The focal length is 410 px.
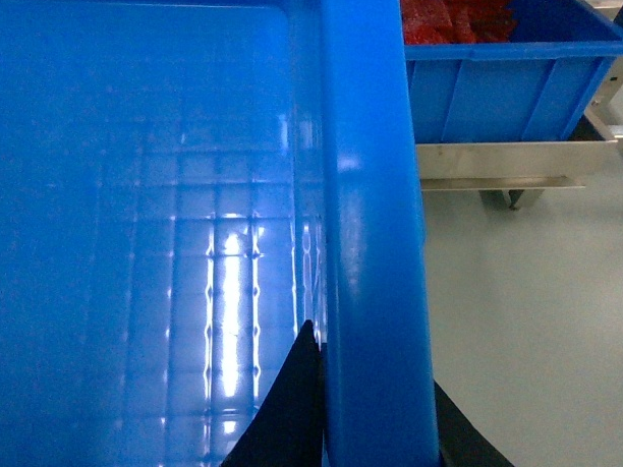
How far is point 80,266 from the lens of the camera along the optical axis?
21.5 centimetres

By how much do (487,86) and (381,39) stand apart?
2.043 ft

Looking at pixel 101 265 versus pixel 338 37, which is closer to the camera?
pixel 338 37

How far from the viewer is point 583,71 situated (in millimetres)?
601

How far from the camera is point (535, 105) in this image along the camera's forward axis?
639 mm

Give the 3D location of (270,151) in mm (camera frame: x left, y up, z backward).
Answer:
(25, 50, -251)

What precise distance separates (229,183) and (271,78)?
80 millimetres

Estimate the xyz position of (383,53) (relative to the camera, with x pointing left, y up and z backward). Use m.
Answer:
(-0.013, 0.033, -0.075)

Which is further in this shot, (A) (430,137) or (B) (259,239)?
(A) (430,137)

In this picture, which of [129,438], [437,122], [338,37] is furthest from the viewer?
[437,122]

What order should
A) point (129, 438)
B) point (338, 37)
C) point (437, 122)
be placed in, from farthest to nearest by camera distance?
point (437, 122)
point (129, 438)
point (338, 37)

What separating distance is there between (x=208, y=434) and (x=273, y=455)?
0.17 metres

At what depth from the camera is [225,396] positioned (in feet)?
0.70

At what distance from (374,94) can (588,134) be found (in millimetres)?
780

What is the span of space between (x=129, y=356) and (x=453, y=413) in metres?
0.18

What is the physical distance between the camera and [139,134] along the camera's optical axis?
0.24 m

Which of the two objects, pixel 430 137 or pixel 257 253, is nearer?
pixel 257 253

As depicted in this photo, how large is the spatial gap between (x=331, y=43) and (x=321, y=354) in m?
0.06

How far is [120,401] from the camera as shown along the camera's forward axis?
0.20 meters

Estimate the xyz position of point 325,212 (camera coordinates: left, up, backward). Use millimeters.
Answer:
(-2, 4, -71)

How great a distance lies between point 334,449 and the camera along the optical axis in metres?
0.06

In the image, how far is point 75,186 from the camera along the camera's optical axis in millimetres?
231

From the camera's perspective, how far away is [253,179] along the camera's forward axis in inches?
9.45
